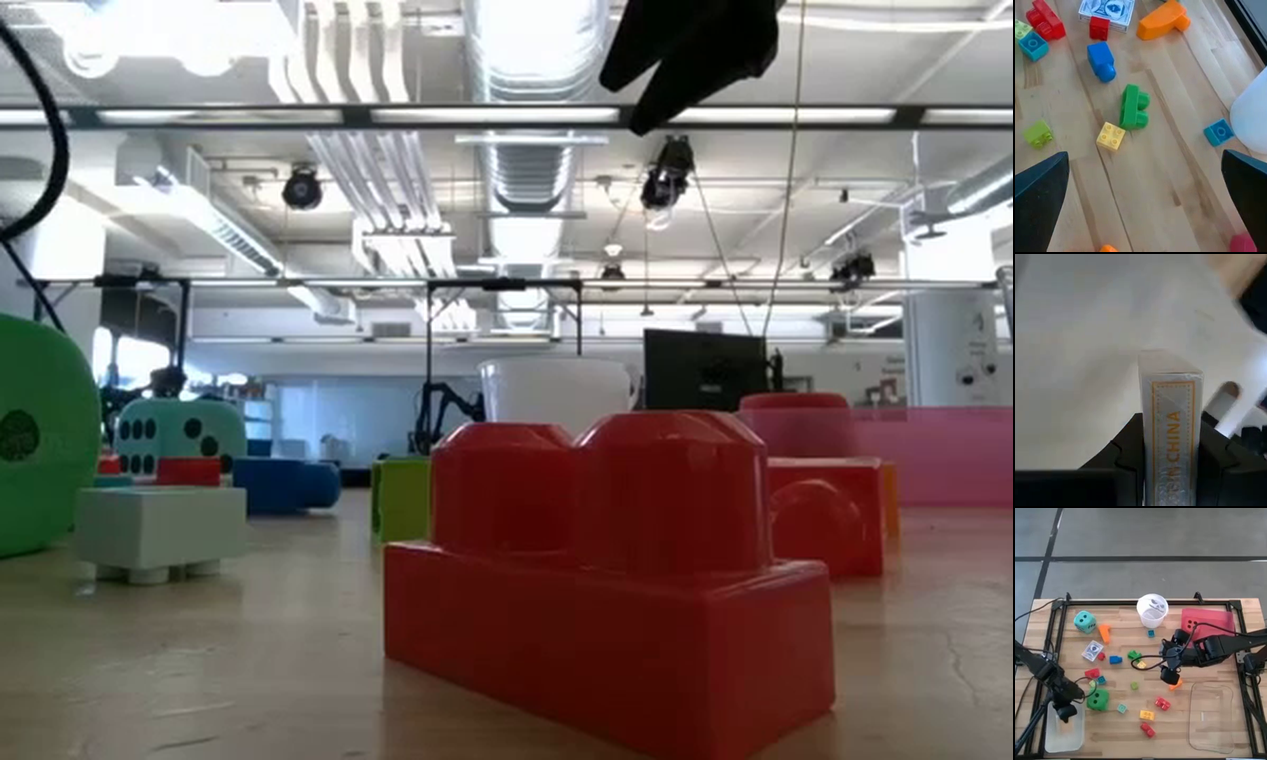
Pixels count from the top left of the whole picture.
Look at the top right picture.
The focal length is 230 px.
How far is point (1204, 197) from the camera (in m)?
0.334
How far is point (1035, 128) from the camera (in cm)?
29.9
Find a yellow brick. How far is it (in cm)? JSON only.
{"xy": [1110, 136], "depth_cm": 32.3}
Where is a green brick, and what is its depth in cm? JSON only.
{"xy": [1132, 107], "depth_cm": 33.2}
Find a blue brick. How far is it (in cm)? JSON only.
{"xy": [1100, 60], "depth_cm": 35.2}
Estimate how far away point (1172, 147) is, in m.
0.354
